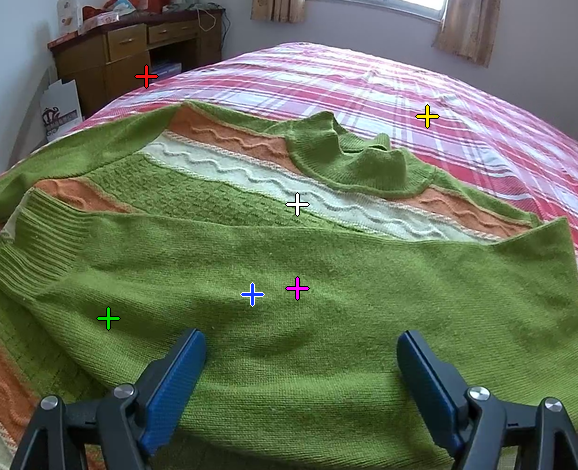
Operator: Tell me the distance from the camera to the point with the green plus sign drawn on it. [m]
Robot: 0.104 m
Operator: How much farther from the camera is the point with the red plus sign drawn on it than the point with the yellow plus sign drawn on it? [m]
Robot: 0.900 m
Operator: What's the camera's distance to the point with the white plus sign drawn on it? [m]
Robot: 0.186 m
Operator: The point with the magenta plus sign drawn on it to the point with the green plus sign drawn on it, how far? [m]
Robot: 0.088 m
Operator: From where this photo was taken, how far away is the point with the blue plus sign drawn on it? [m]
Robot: 0.125 m
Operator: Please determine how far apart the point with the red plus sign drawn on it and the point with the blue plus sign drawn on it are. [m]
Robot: 1.661 m
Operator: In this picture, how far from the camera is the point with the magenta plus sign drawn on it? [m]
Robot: 0.130 m
